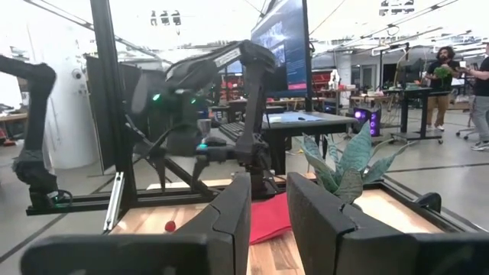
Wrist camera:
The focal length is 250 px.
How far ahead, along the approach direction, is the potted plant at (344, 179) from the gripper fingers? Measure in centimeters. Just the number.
27.3
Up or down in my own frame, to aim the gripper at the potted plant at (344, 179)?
down
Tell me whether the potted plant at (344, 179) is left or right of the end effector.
right
